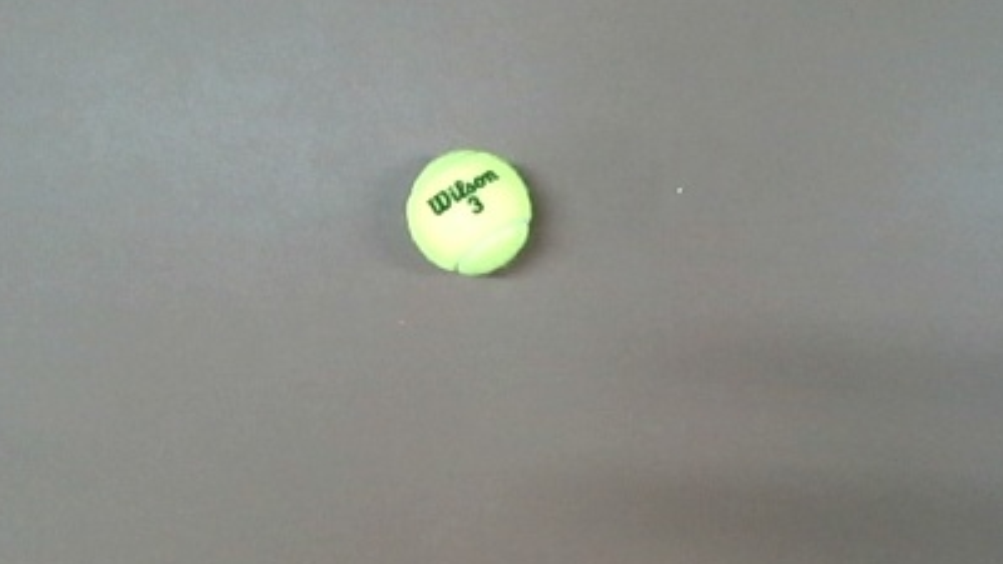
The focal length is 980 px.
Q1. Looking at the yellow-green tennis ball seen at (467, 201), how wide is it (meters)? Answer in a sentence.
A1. The real-world width of the yellow-green tennis ball seen at (467, 201) is close to 0.067 m.

